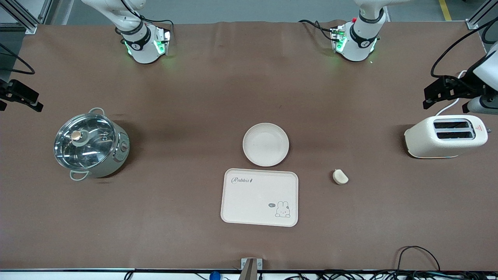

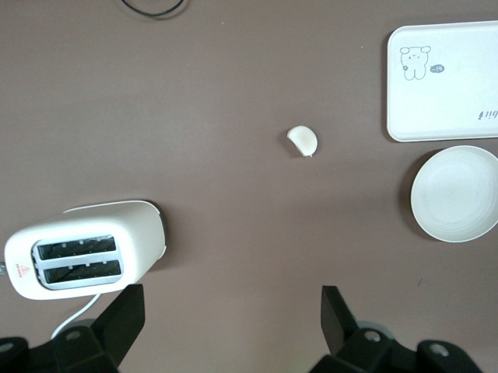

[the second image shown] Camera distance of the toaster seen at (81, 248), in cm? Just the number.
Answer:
51.1
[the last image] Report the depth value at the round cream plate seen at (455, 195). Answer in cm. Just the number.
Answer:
62.7
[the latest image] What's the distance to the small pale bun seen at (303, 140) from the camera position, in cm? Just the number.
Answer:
59.5
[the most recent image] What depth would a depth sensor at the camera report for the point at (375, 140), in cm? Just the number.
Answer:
61.5
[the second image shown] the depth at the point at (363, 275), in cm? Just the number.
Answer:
65.4
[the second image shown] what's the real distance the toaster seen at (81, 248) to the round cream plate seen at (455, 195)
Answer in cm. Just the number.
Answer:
73.2
